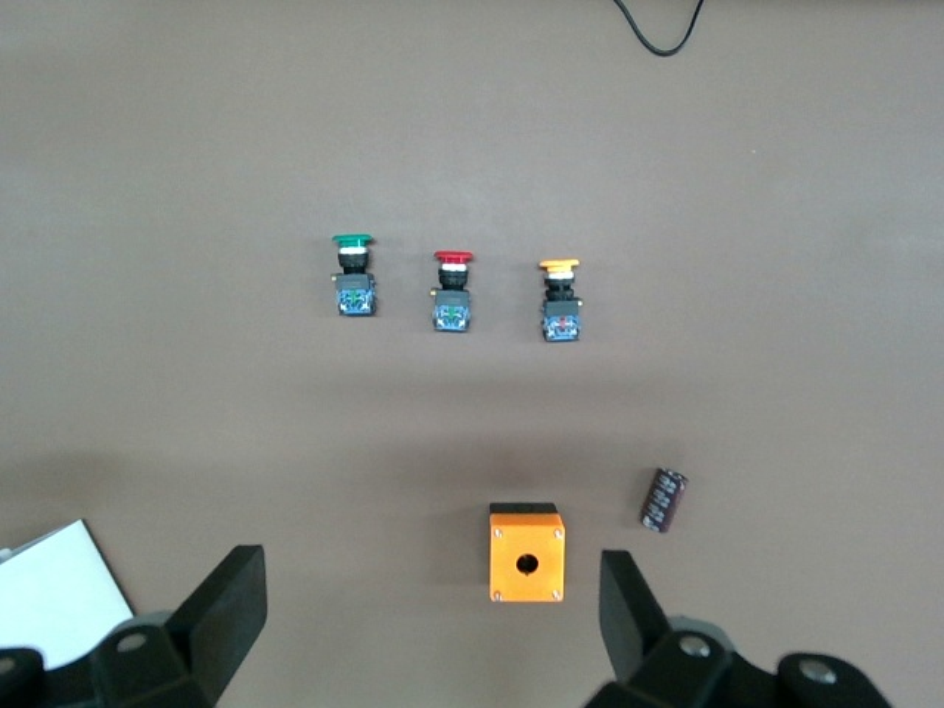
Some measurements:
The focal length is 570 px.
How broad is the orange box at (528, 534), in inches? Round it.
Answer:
I'd estimate 3in.
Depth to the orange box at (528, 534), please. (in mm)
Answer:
The depth is 554mm.
